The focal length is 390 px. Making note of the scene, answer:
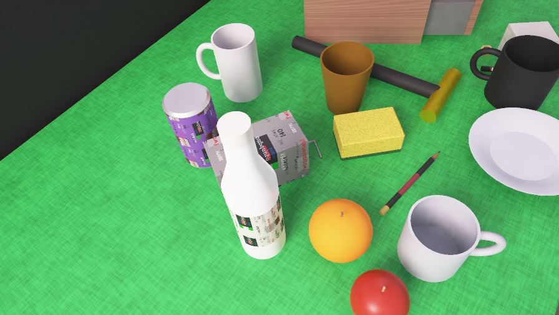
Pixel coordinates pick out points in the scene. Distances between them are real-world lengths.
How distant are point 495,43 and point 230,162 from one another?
0.607m

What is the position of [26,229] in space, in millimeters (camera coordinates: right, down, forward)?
(-365, 103, 564)

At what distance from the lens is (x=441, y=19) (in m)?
0.707

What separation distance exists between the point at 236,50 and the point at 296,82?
146mm

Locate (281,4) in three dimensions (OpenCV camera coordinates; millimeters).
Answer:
(3, -332, 850)

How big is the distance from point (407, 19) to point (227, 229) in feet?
1.590

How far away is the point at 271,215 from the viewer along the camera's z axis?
0.430m

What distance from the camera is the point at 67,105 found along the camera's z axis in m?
0.723

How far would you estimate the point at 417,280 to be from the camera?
0.476 m

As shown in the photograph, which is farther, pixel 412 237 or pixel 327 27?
pixel 327 27

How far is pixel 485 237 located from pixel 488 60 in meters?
0.397

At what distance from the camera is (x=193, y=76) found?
2.404ft

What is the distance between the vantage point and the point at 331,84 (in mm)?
586

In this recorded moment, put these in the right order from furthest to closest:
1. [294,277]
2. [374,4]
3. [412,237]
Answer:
[374,4]
[294,277]
[412,237]

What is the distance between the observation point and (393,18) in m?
0.699

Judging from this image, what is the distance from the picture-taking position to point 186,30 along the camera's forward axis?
2.693 ft

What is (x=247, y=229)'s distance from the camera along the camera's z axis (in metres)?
0.440

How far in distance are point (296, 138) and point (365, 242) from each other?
16.0 cm

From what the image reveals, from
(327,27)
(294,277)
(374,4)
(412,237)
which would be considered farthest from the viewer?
(327,27)

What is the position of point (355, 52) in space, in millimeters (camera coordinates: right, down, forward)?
(119, -164, 612)

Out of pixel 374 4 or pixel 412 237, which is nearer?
pixel 412 237

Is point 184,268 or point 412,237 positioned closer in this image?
point 412,237

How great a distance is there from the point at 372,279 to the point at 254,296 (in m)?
0.148
